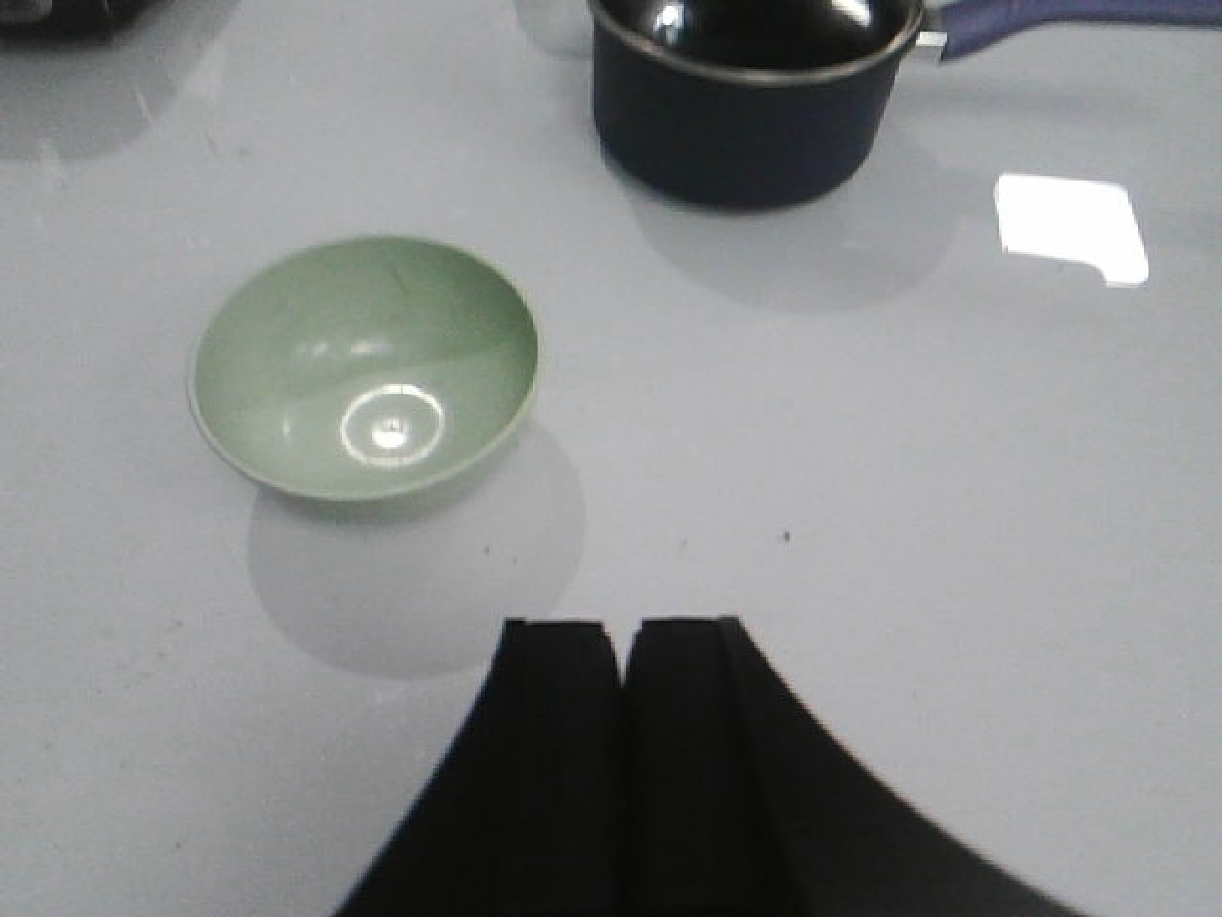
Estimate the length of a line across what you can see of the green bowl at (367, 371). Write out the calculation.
True size ≈ 13.4 cm
Edges: (191, 368), (537, 368)
Apparent size = 537 - 191 = 346 px
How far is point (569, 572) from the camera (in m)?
0.38
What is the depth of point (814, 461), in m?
0.41
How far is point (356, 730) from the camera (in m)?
0.34
